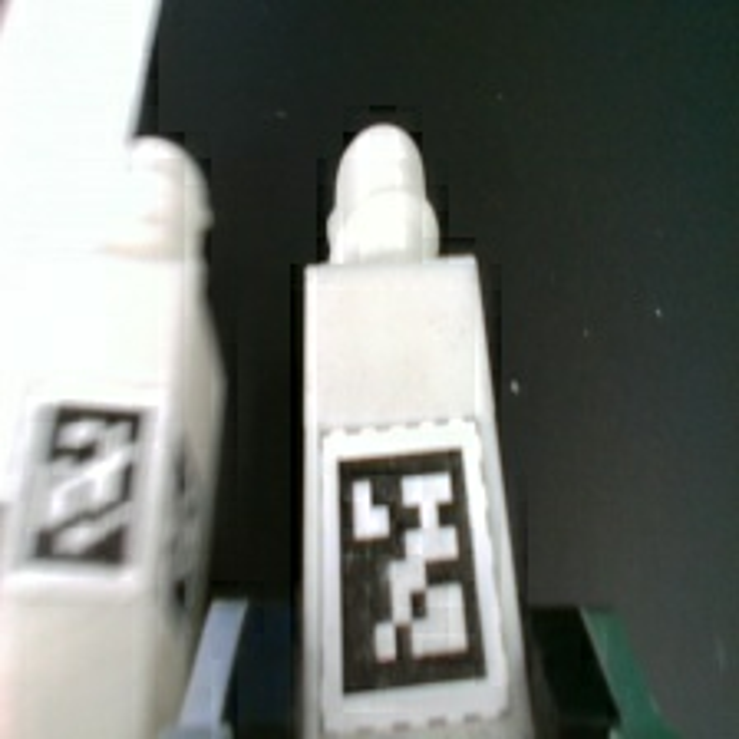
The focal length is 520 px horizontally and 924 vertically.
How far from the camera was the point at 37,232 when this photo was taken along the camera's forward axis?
5.87 inches

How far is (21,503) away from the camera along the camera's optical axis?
9.5cm

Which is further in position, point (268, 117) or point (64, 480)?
point (268, 117)

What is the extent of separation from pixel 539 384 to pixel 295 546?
7.1cm

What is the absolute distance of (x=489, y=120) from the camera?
0.573 feet

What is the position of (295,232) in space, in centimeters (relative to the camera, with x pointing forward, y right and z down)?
(15.5, -2.4, -2.2)

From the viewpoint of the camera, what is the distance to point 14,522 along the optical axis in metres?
0.093

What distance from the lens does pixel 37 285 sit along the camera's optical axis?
0.143 m

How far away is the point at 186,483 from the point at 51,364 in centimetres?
2.9

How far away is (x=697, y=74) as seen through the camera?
18.9 centimetres

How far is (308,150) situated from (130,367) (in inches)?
3.06

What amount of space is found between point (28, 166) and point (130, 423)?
0.292 feet

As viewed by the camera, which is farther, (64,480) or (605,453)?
(605,453)

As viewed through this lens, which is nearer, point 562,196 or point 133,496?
point 133,496

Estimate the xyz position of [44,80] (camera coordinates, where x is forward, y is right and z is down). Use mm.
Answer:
(167, -106, -51)

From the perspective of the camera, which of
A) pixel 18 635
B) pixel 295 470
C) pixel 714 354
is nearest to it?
pixel 18 635

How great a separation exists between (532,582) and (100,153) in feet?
0.468

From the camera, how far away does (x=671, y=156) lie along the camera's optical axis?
0.575 ft

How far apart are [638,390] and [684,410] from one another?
13mm

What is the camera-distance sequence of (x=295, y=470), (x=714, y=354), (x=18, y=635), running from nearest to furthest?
(x=18, y=635) → (x=295, y=470) → (x=714, y=354)

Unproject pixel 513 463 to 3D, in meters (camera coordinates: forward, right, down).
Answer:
(0.138, 0.036, 0.015)

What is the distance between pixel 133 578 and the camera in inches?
3.67

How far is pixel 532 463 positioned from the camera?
13.8 centimetres
